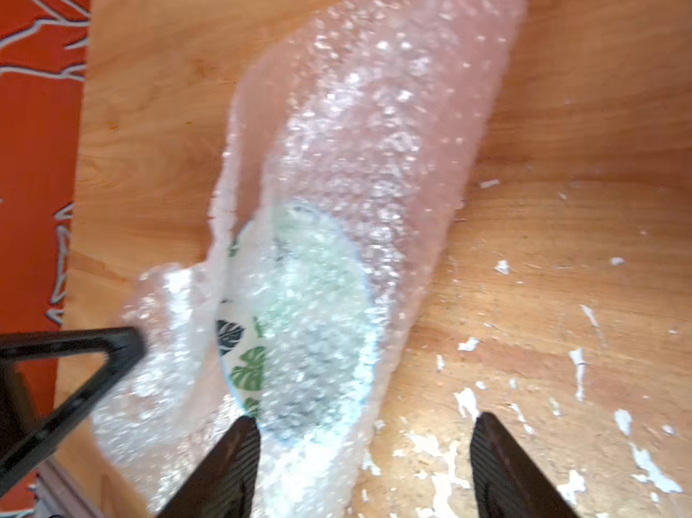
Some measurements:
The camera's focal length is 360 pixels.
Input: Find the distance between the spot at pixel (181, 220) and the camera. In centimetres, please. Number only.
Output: 38.9
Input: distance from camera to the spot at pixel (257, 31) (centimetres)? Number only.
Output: 32.1
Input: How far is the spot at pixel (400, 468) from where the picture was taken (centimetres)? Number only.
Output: 23.0
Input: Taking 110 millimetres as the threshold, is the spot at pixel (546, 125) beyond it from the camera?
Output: Yes
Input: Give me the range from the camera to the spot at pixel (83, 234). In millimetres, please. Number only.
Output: 542
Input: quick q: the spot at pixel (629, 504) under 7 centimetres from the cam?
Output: No
